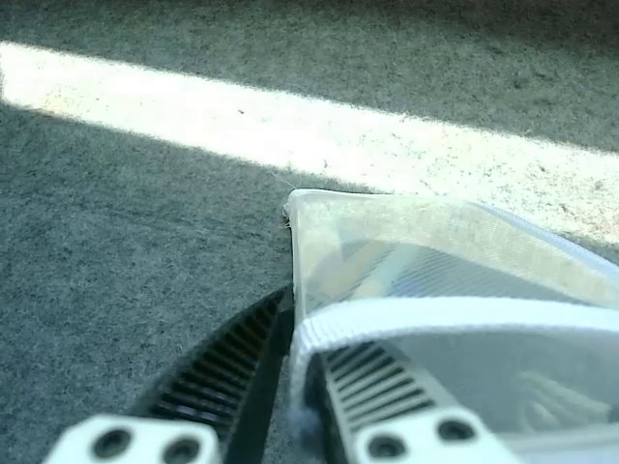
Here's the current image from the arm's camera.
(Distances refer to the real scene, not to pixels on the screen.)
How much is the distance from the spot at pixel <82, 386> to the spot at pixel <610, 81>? 41.8 cm
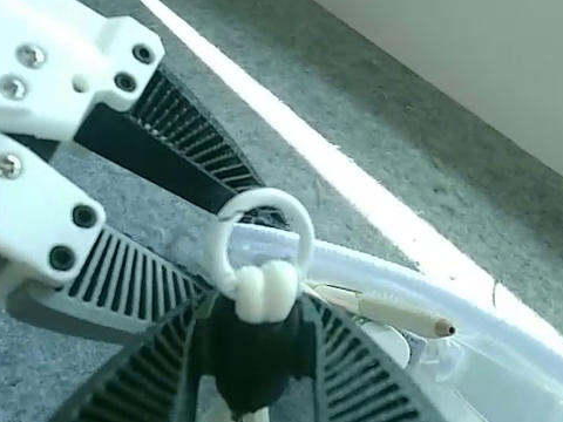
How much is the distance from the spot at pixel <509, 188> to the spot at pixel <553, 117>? 8.5 cm
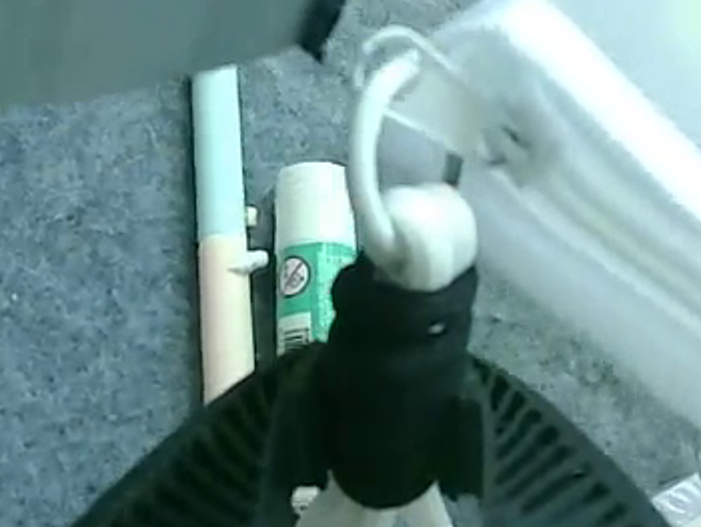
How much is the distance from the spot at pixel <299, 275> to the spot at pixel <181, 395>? 4.1 cm
